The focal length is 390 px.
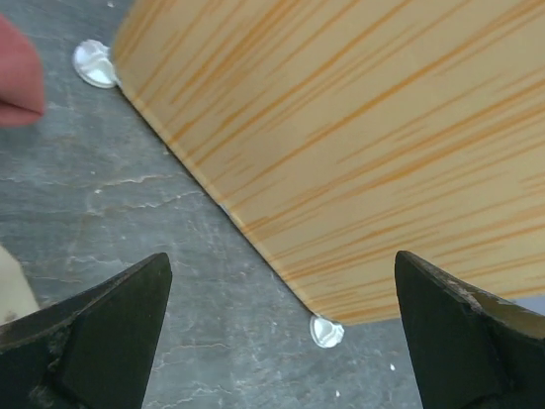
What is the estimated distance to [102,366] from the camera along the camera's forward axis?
0.098 meters

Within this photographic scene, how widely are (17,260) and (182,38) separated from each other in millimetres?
170

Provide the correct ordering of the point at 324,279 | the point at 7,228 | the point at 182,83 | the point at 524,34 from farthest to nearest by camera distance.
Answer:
the point at 324,279
the point at 182,83
the point at 7,228
the point at 524,34

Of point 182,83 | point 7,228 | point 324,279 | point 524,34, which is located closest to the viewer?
point 524,34

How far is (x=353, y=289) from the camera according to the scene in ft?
1.042

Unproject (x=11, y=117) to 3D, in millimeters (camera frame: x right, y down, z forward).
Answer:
(-134, -45, 202)

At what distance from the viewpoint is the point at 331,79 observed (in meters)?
0.222

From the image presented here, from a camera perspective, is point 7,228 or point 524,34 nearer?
point 524,34

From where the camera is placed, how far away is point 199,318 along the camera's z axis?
29.2cm

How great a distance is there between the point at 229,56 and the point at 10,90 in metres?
0.120

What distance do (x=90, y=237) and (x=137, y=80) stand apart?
0.122 metres

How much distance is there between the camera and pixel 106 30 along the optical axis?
0.330 meters

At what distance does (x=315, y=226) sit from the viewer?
0.971ft

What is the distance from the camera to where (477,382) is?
0.079 metres

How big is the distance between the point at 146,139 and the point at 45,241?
0.373ft

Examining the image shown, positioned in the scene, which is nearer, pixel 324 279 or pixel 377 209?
pixel 377 209

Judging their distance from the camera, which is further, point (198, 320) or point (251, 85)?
point (198, 320)

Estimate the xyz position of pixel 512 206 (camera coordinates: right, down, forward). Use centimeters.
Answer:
(13.7, 0.1, 21.3)

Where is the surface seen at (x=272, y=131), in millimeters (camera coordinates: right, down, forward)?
(0, -50, 263)

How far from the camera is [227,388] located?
11.26 inches

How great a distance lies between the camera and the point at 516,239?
0.223 metres

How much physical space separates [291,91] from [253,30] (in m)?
0.041

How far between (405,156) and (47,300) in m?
0.230
